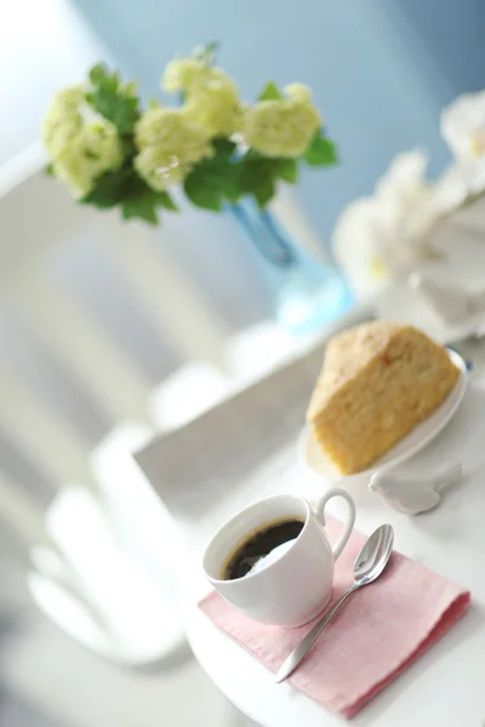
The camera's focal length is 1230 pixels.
[request] Before the grasp: does the pink cloth napkin fit within a 340 mm grip aperture?
[reply] yep
[request] Depth estimate for the white coffee cup, please. Answer in a sentence.
[reply] Its depth is about 817 mm.
[request] Is it the white saucer or the flower bouquet at <200, 162> that's farther from the camera? Answer in a sentence.
[reply] That would be the flower bouquet.
